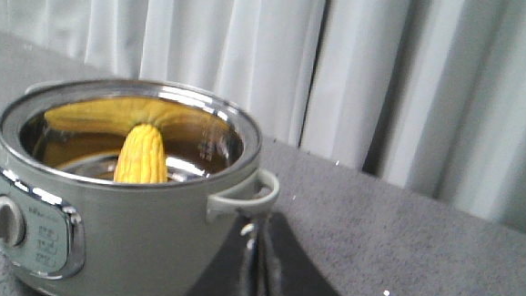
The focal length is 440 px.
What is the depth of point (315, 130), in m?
0.75
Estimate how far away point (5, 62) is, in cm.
87.8
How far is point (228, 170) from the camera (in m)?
0.37
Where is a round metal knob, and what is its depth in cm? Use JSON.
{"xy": [3, 221], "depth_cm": 33.3}
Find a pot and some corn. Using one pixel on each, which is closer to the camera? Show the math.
Pot: at (96, 242), depth ≈ 33.0 cm
Corn: at (143, 158), depth ≈ 44.1 cm
Depths: 33.0 < 44.1
Closer: pot
